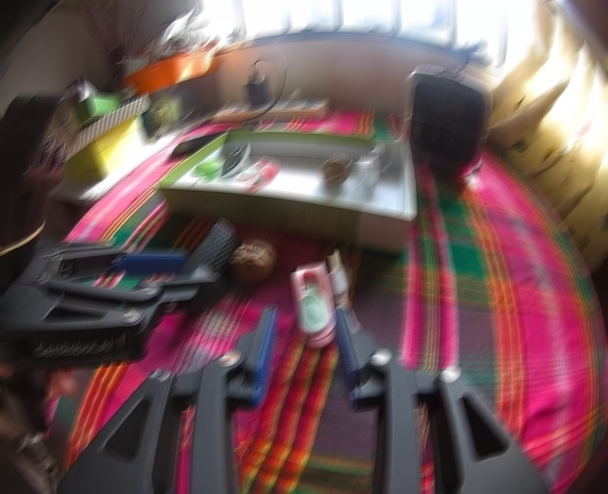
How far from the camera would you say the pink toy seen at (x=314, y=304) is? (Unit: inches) 4.8 in.
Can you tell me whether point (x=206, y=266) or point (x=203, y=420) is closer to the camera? Point (x=203, y=420).
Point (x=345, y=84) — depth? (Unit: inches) 18.2 in.
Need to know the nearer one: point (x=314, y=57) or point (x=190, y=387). Point (x=190, y=387).
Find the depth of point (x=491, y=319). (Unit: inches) 4.8 in.
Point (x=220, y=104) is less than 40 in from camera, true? Yes.
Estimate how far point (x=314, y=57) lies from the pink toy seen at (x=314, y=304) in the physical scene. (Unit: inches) 23.9 in.
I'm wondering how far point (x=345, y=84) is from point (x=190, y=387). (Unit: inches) 24.9 in.
